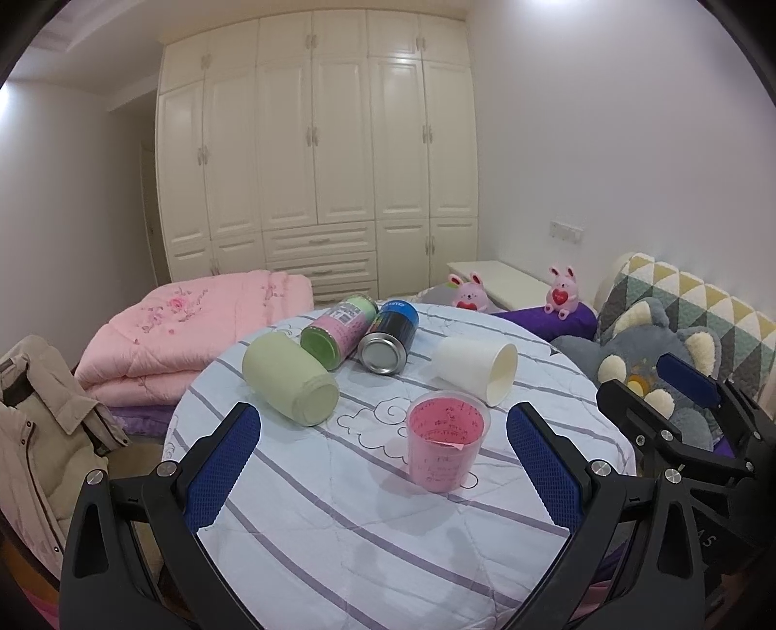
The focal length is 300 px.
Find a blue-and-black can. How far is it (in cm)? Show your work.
Pixel: (383, 348)
Endpoints: (371, 325), (409, 349)
Apparent size = sqrt((409 - 371)^2 + (349 - 325)^2) = 45 px
True size ≈ 5.7 cm
Depth = focal length * true size / apparent size = 300 * 5.7 / 45 = 38.0 cm
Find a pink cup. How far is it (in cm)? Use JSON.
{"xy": [448, 425], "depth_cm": 24.6}
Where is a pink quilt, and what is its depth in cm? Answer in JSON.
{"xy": [149, 353], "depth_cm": 73.1}
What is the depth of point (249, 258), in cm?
193.9
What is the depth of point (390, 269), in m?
2.176
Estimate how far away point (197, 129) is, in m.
1.480
